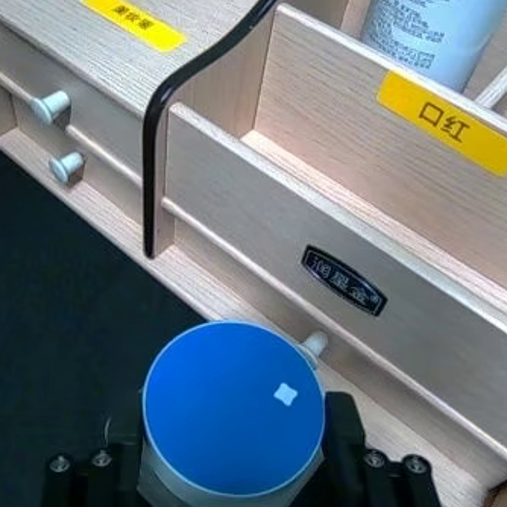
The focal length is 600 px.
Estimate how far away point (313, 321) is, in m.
0.21
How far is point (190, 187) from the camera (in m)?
0.22
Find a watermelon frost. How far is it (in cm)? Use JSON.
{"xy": [231, 415], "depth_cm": 15.0}
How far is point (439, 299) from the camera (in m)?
0.17
